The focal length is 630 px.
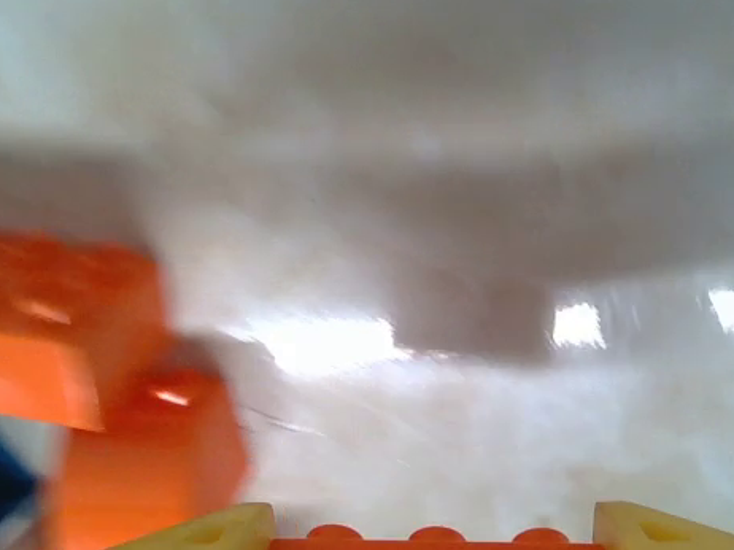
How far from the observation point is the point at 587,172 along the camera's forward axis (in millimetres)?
107

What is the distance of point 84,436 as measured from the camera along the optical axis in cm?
13.3

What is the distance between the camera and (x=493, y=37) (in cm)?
10.1

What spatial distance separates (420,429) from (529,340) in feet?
0.113

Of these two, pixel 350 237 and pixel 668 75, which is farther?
pixel 350 237

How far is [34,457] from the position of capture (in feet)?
0.557

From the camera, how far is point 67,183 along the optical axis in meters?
0.130

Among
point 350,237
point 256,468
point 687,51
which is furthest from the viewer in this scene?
point 256,468

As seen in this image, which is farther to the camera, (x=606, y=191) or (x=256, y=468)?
(x=256, y=468)

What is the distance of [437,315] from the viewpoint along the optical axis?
0.415ft

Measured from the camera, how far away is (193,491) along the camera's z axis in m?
0.129

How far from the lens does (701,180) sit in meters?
0.104

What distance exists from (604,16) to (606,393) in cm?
7.4

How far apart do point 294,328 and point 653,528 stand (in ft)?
0.266

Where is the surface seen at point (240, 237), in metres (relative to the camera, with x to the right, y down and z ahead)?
(-0.025, -0.007, 0.127)

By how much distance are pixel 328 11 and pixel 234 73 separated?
0.066 ft

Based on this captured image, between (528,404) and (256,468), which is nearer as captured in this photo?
(528,404)

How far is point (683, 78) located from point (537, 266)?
0.041m

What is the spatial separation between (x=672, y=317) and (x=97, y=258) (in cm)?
11.1

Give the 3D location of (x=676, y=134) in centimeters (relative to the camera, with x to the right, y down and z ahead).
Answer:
(5.2, -2.4, 10.1)

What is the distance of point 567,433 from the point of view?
0.437 ft

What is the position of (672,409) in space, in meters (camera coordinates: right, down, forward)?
(0.065, 0.028, 0.126)

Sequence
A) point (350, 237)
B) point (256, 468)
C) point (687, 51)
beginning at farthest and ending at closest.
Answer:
point (256, 468) → point (350, 237) → point (687, 51)
